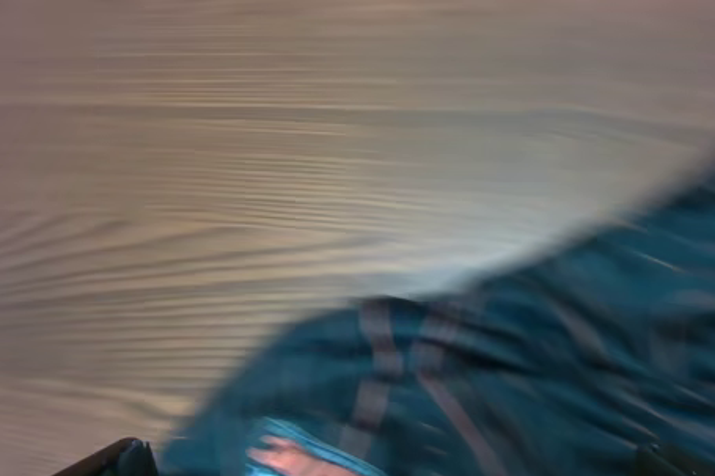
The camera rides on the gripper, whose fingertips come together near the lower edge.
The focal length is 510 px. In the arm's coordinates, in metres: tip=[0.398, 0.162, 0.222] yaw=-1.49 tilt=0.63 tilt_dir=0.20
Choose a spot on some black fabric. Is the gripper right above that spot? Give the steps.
Black fabric: at (695, 335)
Where the gripper would land: (424, 408)
Offset right in the image ~ 0.167 m
Offset up in the image ~ 0.046 m
Image right, in the arm's axes = (cos(yaw), sin(yaw)) = (cos(-1.49), sin(-1.49)) = (0.081, -0.997)
Image up, in the arm's axes = (-sin(yaw), cos(yaw)) = (0.997, 0.081)
Move = offset right * image right + offset up * image up = 0.167 * (0.081, -0.997) + 0.046 * (0.997, 0.081) = (0.059, -0.163) m
Goal = tip + move = (0.398, 0.162) + (0.059, -0.163) = (0.457, -0.001) m
Length of the move = sqrt(0.059**2 + (-0.163)**2) = 0.173 m
Lined up (within 0.02 m)? 0.173 >= 0.02, so no
